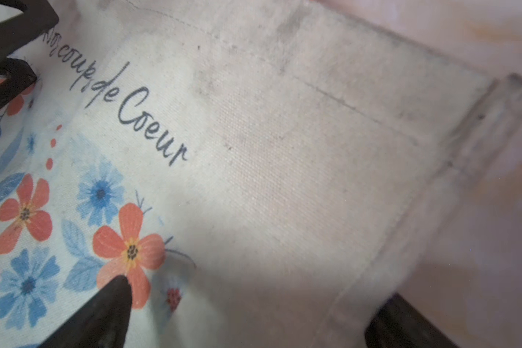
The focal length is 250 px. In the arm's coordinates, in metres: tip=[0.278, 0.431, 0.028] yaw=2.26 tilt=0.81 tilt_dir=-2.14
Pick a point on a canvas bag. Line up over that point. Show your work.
Canvas bag: pixel (293, 142)
Going straight down, the gripper lands at: (245, 287)
Gap right in the picture ≈ 0.022 m
Gap up in the picture ≈ 0.049 m
Picture right, in the arm's axes = (cos(yaw), sin(yaw)) = (cos(2.26), sin(2.26)) = (-0.636, 0.772)
Picture up, in the arm's axes = (-sin(yaw), cos(yaw)) = (-0.772, -0.636)
Move = gap right × picture right + gap up × picture up = 0.022 × (-0.636, 0.772) + 0.049 × (-0.772, -0.636) = (-0.052, -0.014) m
New position = tip + move = (0.278, 0.431) + (-0.052, -0.014) = (0.226, 0.417) m
Length of the move = √((-0.052)² + (-0.014)²) = 0.054 m
Lined up before the move (within 0.02 m)? 0.054 ≥ 0.02, so no
